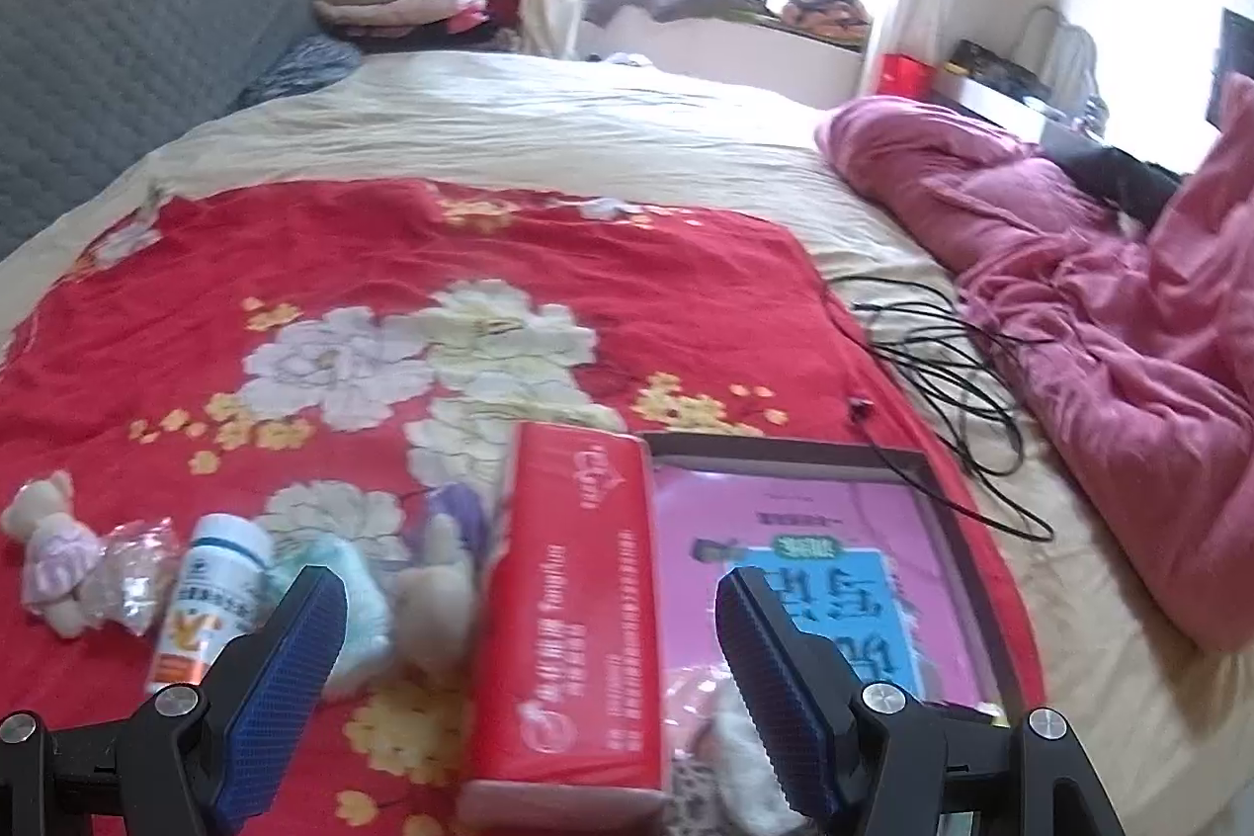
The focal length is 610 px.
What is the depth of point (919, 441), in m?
0.43
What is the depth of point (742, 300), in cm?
58.7
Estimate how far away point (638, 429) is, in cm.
43.8
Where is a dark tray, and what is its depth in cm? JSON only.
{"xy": [893, 458], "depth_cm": 38.8}
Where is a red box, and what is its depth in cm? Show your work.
Location: (577, 627)
Endpoints: (481, 621), (659, 643)
Apparent size = sqrt((659 - 481)^2 + (643 - 621)^2) = 179 px
True size: about 7.1 cm
Depth = focal length * true size / apparent size = 610 * 7.1 / 179 = 24.2 cm
